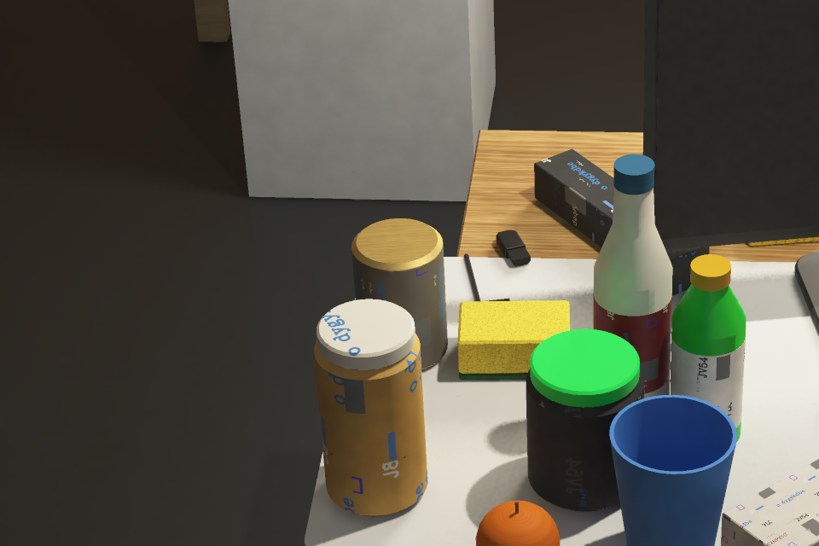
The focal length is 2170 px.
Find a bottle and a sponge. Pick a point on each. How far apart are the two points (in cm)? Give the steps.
Bottle: at (710, 339), depth ≈ 162.3 cm
Sponge: at (505, 336), depth ≈ 175.6 cm
Gap in the image plane ≈ 14.7 cm
Depth gap = 175.6 - 162.3 = 13.3 cm
Total distance = sqrt(gap in the image plane^2 + depth gap^2) = sqrt(14.7^2 + 13.3^2) = 19.8 cm
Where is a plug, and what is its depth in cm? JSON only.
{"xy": [513, 247], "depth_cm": 191.4}
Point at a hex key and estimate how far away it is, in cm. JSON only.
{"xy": [473, 281], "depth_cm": 188.5}
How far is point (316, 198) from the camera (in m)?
3.257
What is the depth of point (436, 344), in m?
1.780
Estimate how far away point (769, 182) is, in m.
1.738
